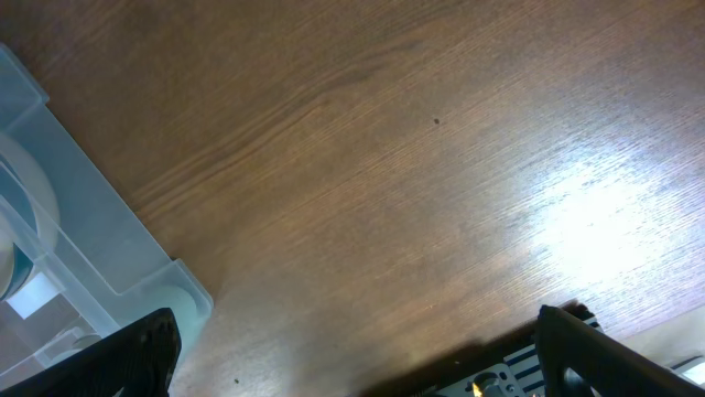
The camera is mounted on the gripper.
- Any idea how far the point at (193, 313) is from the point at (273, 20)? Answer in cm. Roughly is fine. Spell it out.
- thirty-two centimetres
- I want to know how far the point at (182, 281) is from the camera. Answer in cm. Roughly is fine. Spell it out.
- forty centimetres
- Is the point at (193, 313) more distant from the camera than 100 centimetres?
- no
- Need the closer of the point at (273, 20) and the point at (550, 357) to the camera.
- the point at (550, 357)
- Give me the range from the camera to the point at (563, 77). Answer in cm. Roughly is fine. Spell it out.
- thirty-three centimetres
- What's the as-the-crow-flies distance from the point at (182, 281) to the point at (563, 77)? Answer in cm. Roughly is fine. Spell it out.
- forty-four centimetres
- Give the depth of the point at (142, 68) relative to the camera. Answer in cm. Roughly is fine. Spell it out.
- thirty-five centimetres
